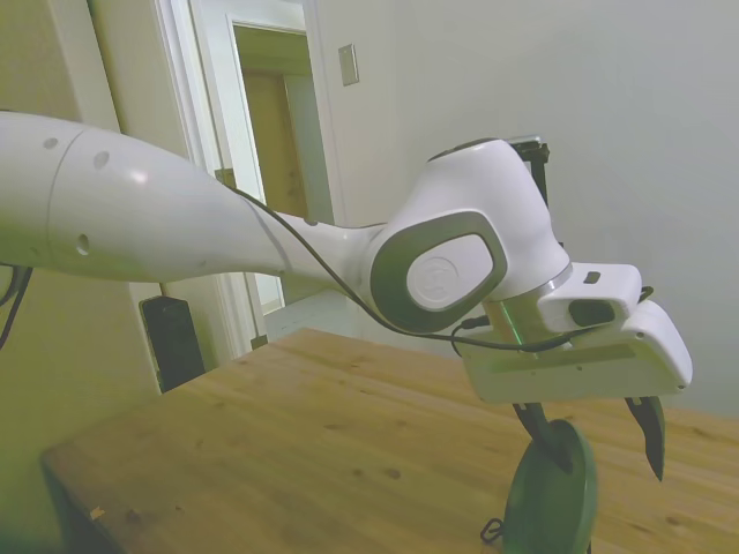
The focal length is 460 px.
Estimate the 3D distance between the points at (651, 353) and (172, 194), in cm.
37.8
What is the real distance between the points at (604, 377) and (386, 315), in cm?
19.9
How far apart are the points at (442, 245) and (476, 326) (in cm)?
15.8
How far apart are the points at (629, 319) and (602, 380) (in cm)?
7.1
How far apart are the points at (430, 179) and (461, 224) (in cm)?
5.0
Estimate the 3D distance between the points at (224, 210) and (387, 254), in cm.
14.1
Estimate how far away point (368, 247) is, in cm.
36.5
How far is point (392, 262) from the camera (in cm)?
34.0
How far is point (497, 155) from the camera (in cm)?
36.2
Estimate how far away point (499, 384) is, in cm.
46.1
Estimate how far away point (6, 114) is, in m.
0.31
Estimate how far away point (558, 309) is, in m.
0.37
